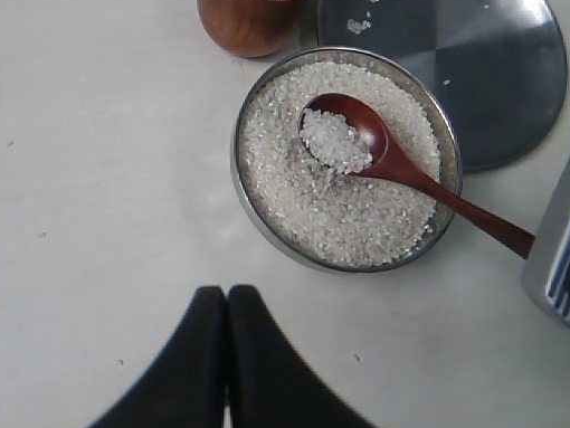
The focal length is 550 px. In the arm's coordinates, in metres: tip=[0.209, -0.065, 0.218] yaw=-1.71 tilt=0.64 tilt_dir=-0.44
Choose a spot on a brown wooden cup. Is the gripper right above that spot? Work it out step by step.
Brown wooden cup: pixel (249, 22)
Where the gripper would land: (140, 325)
Error right in the picture ≈ 0.055 m
Error up in the picture ≈ 0.180 m
Picture right, in the arm's axes = (cos(yaw), sin(yaw)) = (cos(-1.71), sin(-1.71)) = (-0.139, -0.990)
Picture up, in the arm's axes = (-sin(yaw), cos(yaw)) = (0.990, -0.139)
Move = error right * picture right + error up * picture up = 0.055 * (-0.139, -0.990) + 0.180 * (0.990, -0.139) = (0.171, -0.079) m
Target = tip + move = (0.209, -0.065) + (0.171, -0.079) = (0.380, -0.144) m
Length of the move = sqrt(0.171^2 + (-0.079)^2) = 0.188 m
Lined up (within 0.02 m)? 0.188 >= 0.02, so no
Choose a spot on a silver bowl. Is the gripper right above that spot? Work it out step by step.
Silver bowl: pixel (371, 62)
Where the gripper would land: (140, 325)
Error right in the picture ≈ 0.131 m
Error up in the picture ≈ 0.159 m
Picture right, in the arm's axes = (cos(yaw), sin(yaw)) = (cos(-1.71), sin(-1.71)) = (-0.139, -0.990)
Picture up, in the arm's axes = (-sin(yaw), cos(yaw)) = (0.990, -0.139)
Move = error right * picture right + error up * picture up = 0.131 * (-0.139, -0.990) + 0.159 * (0.990, -0.139) = (0.139, -0.152) m
Target = tip + move = (0.209, -0.065) + (0.139, -0.152) = (0.348, -0.217) m
Length of the move = sqrt(0.139^2 + (-0.152)^2) = 0.206 m
Lined up (within 0.02 m)? 0.206 >= 0.02, so no
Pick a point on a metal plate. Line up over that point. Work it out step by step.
Metal plate: pixel (450, 8)
Where the gripper would land: (140, 325)
Error right in the picture ≈ 0.233 m
Error up in the picture ≈ 0.244 m
Picture right, in the arm's axes = (cos(yaw), sin(yaw)) = (cos(-1.71), sin(-1.71)) = (-0.139, -0.990)
Picture up, in the arm's axes = (-sin(yaw), cos(yaw)) = (0.990, -0.139)
Move = error right * picture right + error up * picture up = 0.233 * (-0.139, -0.990) + 0.244 * (0.990, -0.139) = (0.209, -0.265) m
Target = tip + move = (0.209, -0.065) + (0.209, -0.265) = (0.418, -0.330) m
Length of the move = sqrt(0.209^2 + (-0.265)^2) = 0.337 m
Lined up to begin with (within 0.02 m)? 0.337 >= 0.02, so no
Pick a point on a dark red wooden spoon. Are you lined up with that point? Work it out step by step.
Dark red wooden spoon: pixel (393, 167)
Where the gripper would land: (140, 325)
Error right in the picture ≈ 0.138 m
Error up in the picture ≈ 0.090 m
Picture right, in the arm's axes = (cos(yaw), sin(yaw)) = (cos(-1.71), sin(-1.71)) = (-0.139, -0.990)
Picture up, in the arm's axes = (-sin(yaw), cos(yaw)) = (0.990, -0.139)
Move = error right * picture right + error up * picture up = 0.138 * (-0.139, -0.990) + 0.090 * (0.990, -0.139) = (0.070, -0.149) m
Target = tip + move = (0.209, -0.065) + (0.070, -0.149) = (0.279, -0.214) m
Length of the move = sqrt(0.070^2 + (-0.149)^2) = 0.165 m
Lined up (within 0.02 m)? 0.165 >= 0.02, so no
